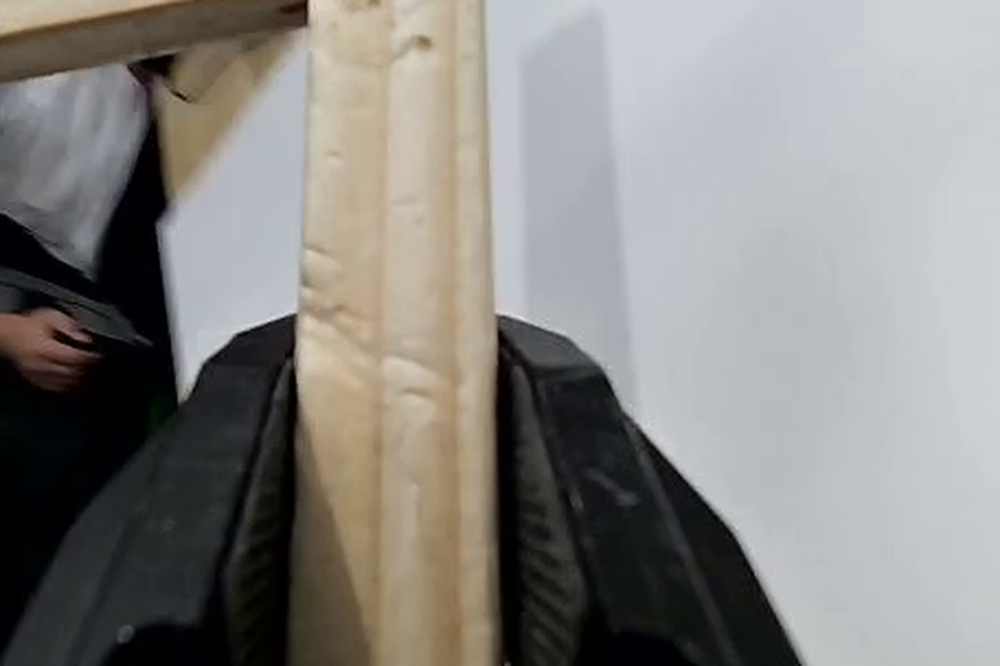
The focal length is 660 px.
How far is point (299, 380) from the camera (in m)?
0.073
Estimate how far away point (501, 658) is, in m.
0.067
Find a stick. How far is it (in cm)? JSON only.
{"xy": [395, 623], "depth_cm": 6.7}
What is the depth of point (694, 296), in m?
0.175
